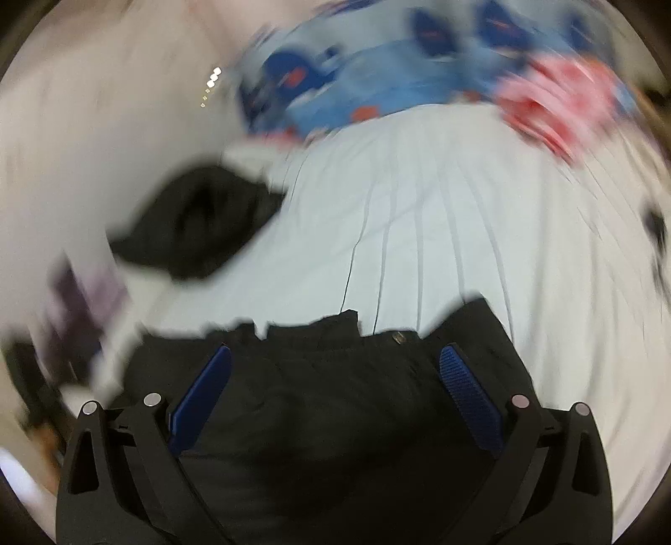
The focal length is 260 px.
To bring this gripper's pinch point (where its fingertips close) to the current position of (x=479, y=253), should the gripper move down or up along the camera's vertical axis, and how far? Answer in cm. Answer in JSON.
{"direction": "up", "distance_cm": 6.3}

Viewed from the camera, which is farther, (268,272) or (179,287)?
(179,287)

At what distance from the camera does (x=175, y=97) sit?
35.92 inches

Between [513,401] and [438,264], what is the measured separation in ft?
0.945

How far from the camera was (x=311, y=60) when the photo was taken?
0.653 meters

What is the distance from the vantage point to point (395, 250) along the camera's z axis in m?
0.384

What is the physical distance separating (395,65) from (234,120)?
76.8 cm

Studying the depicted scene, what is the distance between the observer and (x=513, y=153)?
0.394m

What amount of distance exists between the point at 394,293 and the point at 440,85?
30.73 inches

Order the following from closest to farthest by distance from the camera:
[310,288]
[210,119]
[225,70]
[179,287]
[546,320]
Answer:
[546,320] < [310,288] < [179,287] < [225,70] < [210,119]

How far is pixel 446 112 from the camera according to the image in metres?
0.569

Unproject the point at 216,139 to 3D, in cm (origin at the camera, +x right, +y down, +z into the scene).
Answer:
(-59.5, -68.2, 108.6)

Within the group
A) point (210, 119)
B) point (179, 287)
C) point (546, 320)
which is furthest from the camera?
point (210, 119)

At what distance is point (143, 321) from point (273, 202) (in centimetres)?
46.3

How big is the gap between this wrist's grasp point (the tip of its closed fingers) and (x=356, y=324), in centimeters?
18.4

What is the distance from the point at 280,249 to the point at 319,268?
0.457 feet

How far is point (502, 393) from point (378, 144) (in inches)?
26.68

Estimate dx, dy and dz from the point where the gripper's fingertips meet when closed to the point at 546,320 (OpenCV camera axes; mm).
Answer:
(227, 13, 76)

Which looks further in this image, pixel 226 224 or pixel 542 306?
pixel 226 224

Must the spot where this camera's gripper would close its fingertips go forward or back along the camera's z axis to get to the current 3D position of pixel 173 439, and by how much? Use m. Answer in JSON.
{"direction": "back", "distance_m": 0.075}

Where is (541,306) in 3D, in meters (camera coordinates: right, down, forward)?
(0.233, 0.036, 0.220)

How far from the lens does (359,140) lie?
69.0cm

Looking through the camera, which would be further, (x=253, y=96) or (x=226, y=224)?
(x=253, y=96)

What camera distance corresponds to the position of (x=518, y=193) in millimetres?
337

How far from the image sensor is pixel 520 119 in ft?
1.301

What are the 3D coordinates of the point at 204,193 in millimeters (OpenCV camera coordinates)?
(-352, -220, 619)

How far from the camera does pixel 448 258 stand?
1.075 feet
